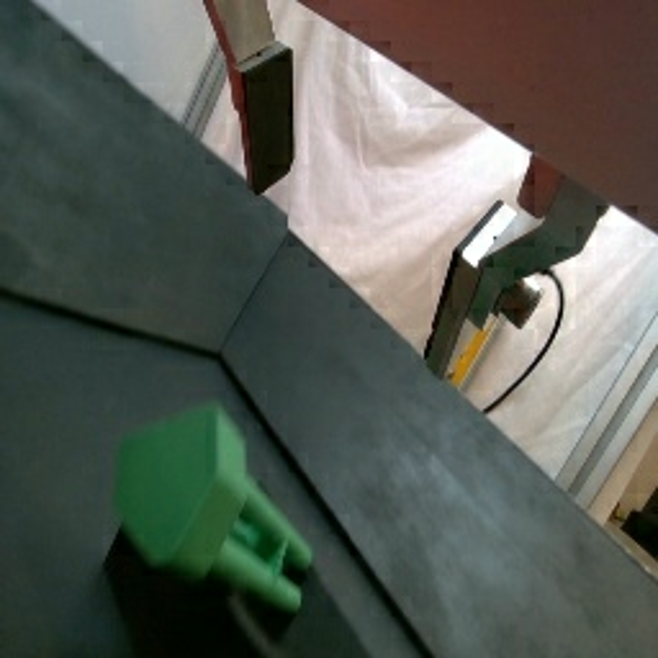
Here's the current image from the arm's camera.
additional distance pixel (x=268, y=286) beyond pixel (x=291, y=510) (cm): 19.9
closer one (pixel (x=42, y=386), pixel (x=373, y=515)): pixel (x=42, y=386)
distance from camera to pixel (x=556, y=587) (cm): 36.3
pixel (x=535, y=407) distance from viewpoint (cm): 52.6
pixel (x=348, y=353) depth value (cm): 51.2
